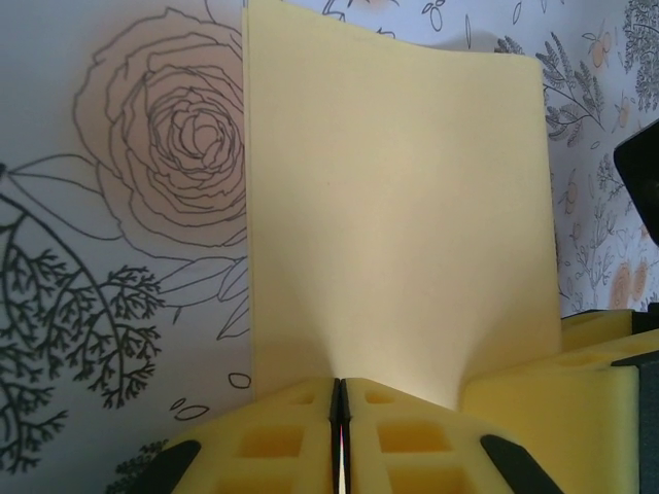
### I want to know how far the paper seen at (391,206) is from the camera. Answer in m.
0.099 meters

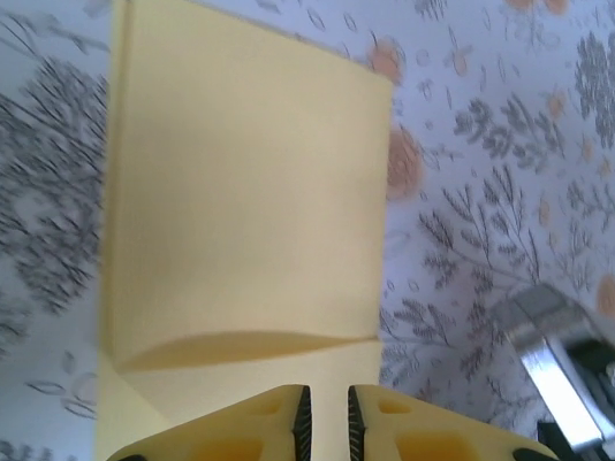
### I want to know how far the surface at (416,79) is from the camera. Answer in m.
0.182 meters

